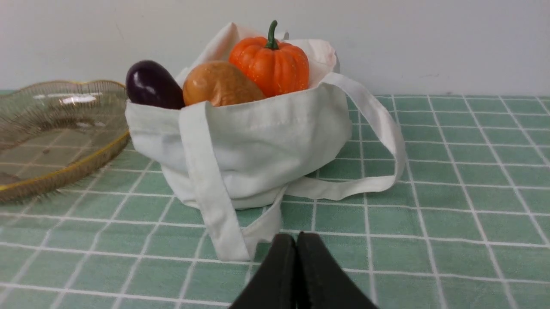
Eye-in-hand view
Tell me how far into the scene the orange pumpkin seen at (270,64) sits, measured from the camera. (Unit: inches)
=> 14.2 in
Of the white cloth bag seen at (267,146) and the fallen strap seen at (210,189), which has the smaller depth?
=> the fallen strap
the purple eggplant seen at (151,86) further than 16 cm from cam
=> yes
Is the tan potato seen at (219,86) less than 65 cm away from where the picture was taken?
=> yes
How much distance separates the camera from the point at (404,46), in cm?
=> 53.6 cm
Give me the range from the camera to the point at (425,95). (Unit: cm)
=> 55.9 cm
